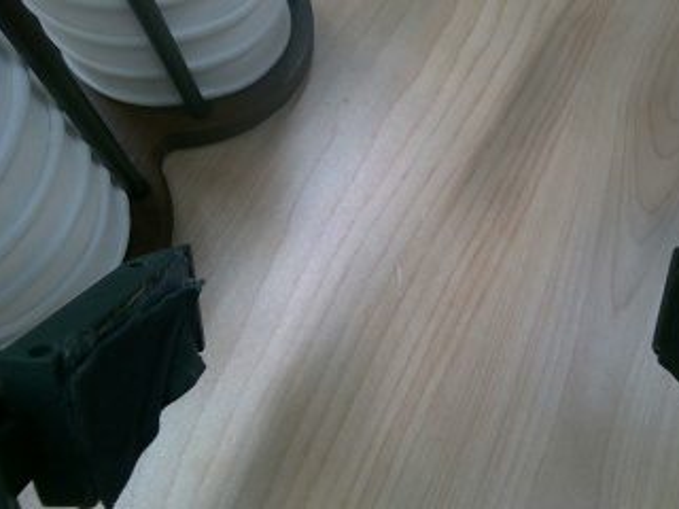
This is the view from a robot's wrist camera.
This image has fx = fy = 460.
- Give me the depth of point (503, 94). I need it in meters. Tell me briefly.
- I'd estimate 0.194 m.
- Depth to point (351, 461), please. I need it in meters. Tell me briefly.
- Somewhere near 0.146 m.
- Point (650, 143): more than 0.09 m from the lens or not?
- yep
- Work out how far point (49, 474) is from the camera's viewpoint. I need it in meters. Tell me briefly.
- The camera is 0.062 m from point (49, 474).
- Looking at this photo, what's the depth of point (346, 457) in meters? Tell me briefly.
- 0.146 m from the camera.
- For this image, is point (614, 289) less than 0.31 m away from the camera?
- yep
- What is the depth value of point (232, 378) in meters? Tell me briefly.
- It's 0.154 m away.
